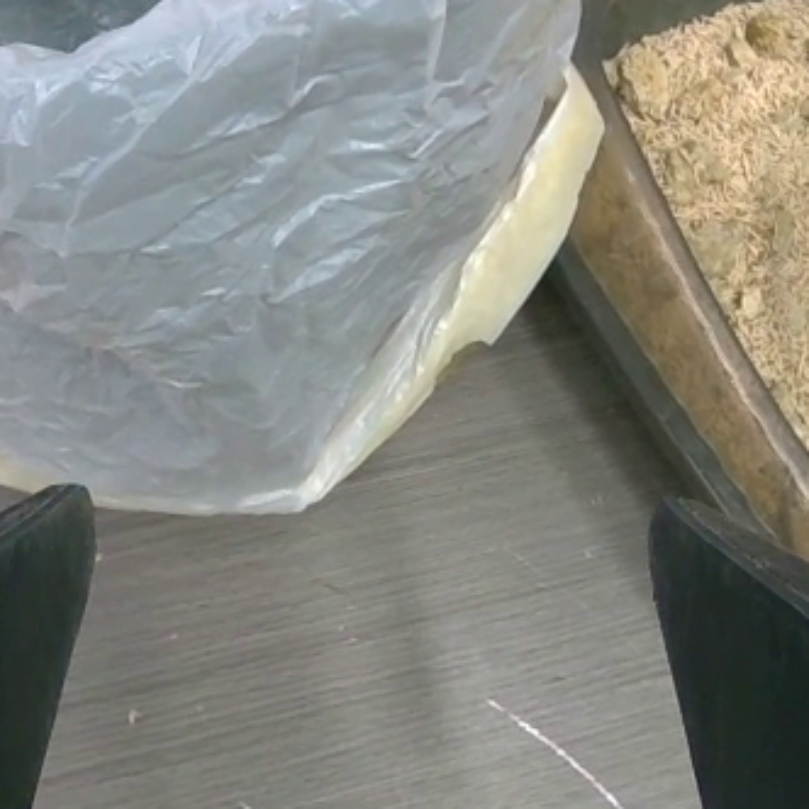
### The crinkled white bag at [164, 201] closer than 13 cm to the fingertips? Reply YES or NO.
YES.

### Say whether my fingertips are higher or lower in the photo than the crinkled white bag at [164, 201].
Lower.

